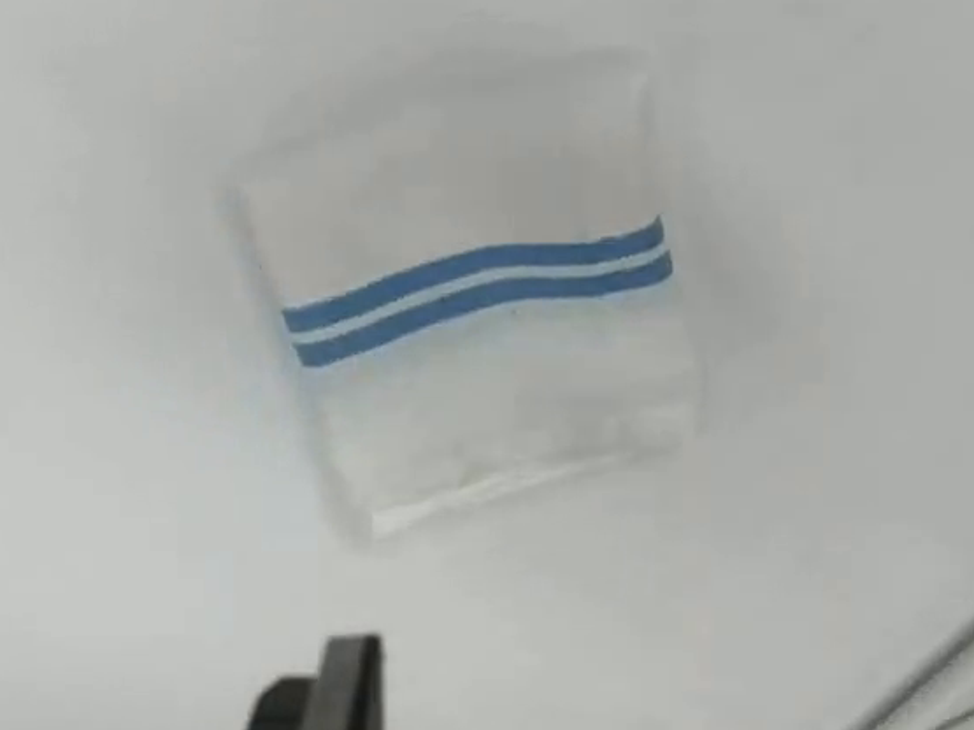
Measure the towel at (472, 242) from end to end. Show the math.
True size ≈ 17.0 cm
Opposite edges: (428, 96), (546, 482)
Size in the image = √((546 − 428)² + (482 − 96)²) = 404 px
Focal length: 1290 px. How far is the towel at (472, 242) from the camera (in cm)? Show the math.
Depth = focal length × true size ÷ size in the image = 1290 × 17.0 ÷ 404 = 54.3 cm
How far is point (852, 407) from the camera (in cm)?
56.4
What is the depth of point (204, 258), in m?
0.491
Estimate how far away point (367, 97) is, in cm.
46.6
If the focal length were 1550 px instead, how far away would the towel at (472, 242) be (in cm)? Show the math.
Depth = focal length × true size ÷ size in the image = 1550 × 17.0 ÷ 404 = 65.2 cm
